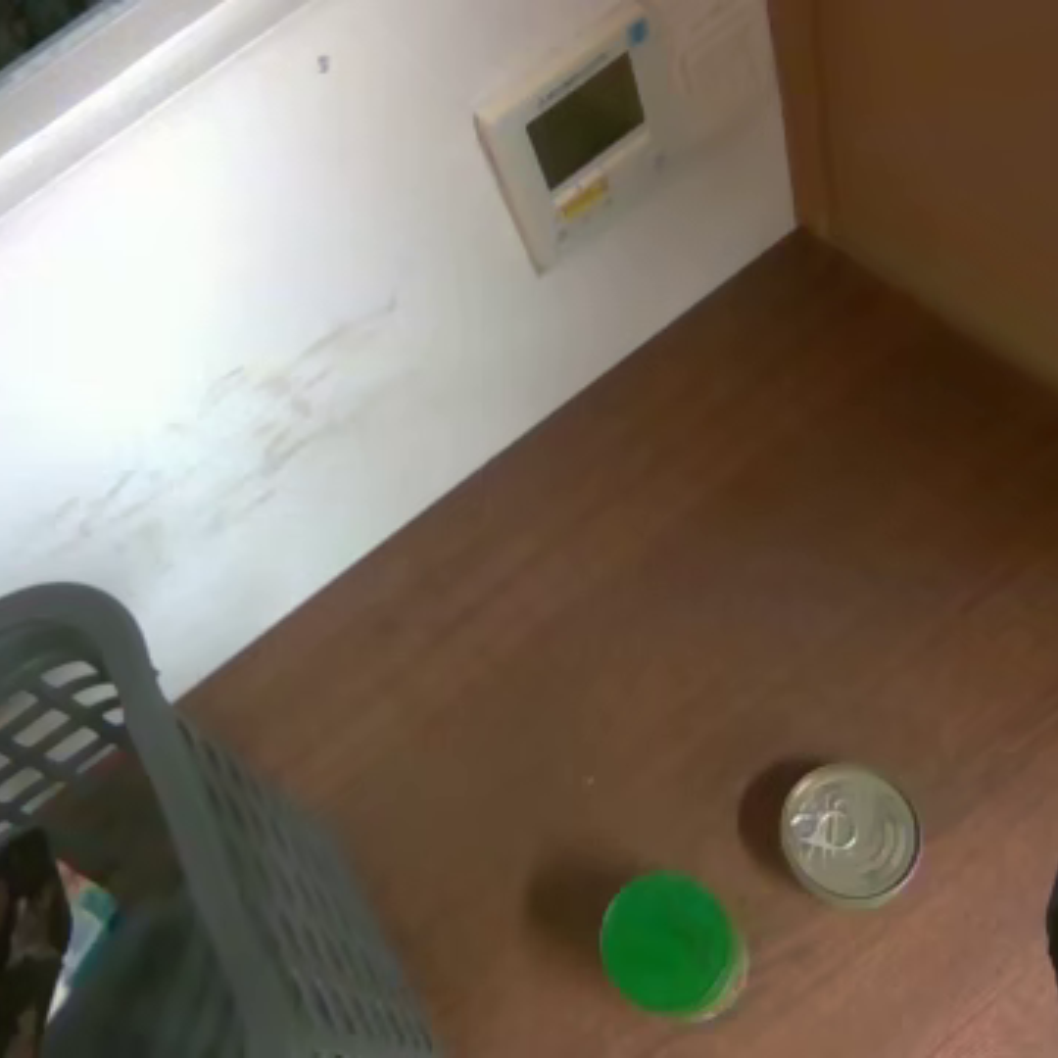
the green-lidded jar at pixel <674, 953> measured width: 7.8 centimeters
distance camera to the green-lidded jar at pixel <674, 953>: 47.1 centimeters
